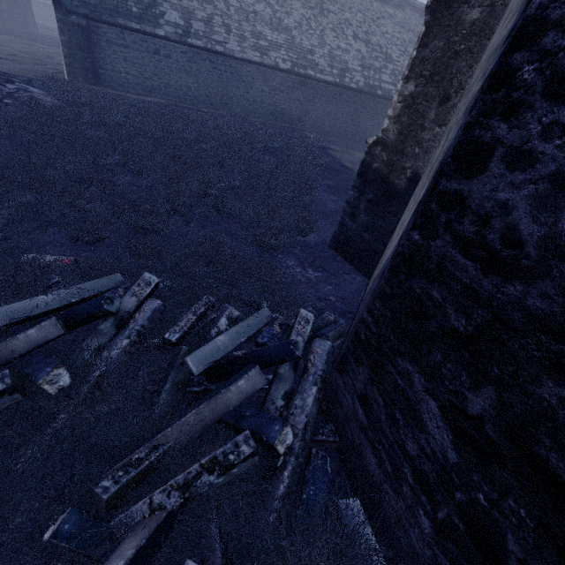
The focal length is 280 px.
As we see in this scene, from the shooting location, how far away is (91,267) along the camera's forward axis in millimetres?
3801

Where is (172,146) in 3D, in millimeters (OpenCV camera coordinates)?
(-3371, -4156, 8664)

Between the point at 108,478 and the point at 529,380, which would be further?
the point at 108,478

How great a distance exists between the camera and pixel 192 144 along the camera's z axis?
8.85 meters

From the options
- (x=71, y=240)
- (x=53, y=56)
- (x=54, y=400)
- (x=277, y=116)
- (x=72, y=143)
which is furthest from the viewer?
(x=53, y=56)

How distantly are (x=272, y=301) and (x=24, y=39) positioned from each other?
37.7 meters

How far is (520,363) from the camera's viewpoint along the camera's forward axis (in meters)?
1.29

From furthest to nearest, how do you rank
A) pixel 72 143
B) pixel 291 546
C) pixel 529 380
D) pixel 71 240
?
pixel 72 143 > pixel 71 240 > pixel 291 546 > pixel 529 380

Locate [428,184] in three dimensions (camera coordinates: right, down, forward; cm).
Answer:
(113, -75, 218)

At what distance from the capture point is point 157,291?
371 centimetres

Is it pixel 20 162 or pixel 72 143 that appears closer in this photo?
pixel 20 162

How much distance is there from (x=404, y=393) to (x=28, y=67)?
23172 mm

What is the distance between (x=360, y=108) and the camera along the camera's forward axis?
19375 mm

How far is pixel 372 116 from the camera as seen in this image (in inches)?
785

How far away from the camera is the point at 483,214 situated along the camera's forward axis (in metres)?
1.46

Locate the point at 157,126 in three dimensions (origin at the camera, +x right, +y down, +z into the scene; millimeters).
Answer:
(-4253, -5304, 9617)

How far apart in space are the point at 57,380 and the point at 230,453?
1548 millimetres

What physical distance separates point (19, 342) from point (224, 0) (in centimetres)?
2149

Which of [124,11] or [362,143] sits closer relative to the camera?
[124,11]

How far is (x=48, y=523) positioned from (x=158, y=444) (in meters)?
0.75

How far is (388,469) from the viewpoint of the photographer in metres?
2.11

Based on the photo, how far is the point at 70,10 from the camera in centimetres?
1331

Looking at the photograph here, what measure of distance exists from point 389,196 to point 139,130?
815 centimetres
